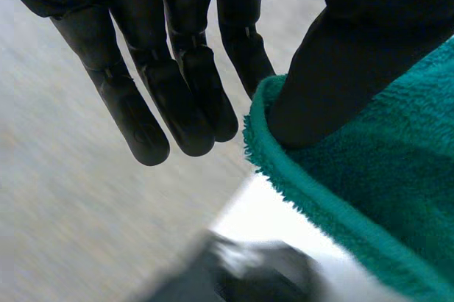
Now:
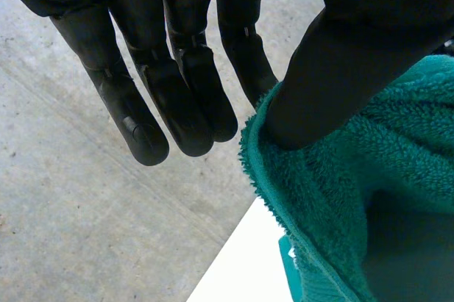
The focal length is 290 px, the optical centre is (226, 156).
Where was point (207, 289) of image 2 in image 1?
[236, 222]
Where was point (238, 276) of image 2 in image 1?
[280, 209]
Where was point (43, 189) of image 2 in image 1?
[54, 99]
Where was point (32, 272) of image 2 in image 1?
[47, 191]
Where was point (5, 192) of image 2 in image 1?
[11, 100]
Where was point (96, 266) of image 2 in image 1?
[116, 189]
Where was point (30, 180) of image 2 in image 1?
[39, 88]
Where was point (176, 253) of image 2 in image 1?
[202, 182]
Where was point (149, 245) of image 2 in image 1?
[173, 172]
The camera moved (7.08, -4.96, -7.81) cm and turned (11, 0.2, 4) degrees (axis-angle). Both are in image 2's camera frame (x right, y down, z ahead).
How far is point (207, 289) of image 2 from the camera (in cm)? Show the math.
Same point in image 1: (236, 222)
Lens distortion: small
Corrected for the turn = (236, 222) rotated by (-11, -0.2, -4) degrees = (243, 283)
Parallax in x = 243 - 207 = 36 px
Pixels from centre = 243 - 226 = 17 px
Depth = (focal length · move right - pixels from centre · move ahead) / parallax = (290 · 7.08 - 17 · (-7.81)) / 36 = (2053.2 - (-132.77)) / 36 = 2185.97 / 36 = 60.7 cm
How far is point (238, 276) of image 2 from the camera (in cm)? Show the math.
Same point in image 1: (280, 209)
Lens distortion: small
Corrected for the turn = (280, 209) rotated by (-11, -0.2, -4) degrees = (288, 265)
Parallax in x = 288 - 238 = 50 px
Pixels from centre = 288 - 226 = 62 px
Depth = (focal length · move right - pixels from centre · move ahead) / parallax = (290 · 7.08 - 62 · (-7.81)) / 50 = (2053.2 - (-484.22)) / 50 = 2537.42 / 50 = 50.7 cm
